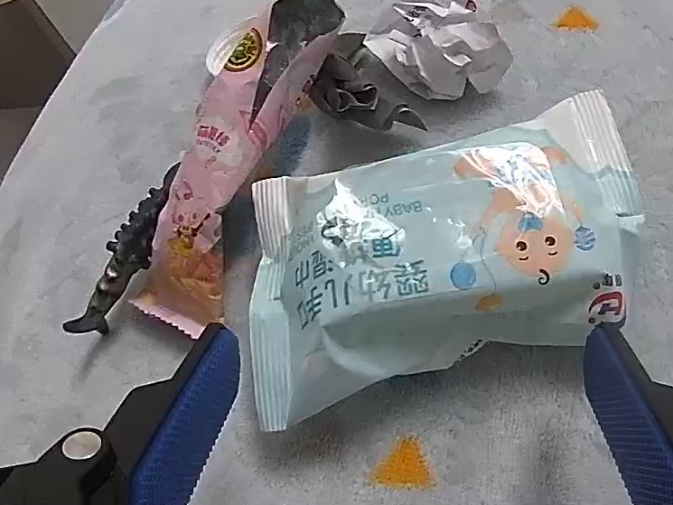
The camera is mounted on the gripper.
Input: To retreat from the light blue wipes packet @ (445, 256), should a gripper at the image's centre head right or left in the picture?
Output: left
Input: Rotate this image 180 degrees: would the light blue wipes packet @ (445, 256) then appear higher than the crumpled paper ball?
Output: yes
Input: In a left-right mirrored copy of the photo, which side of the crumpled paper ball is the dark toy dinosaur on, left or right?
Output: right
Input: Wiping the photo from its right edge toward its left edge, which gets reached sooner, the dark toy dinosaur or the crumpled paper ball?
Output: the crumpled paper ball
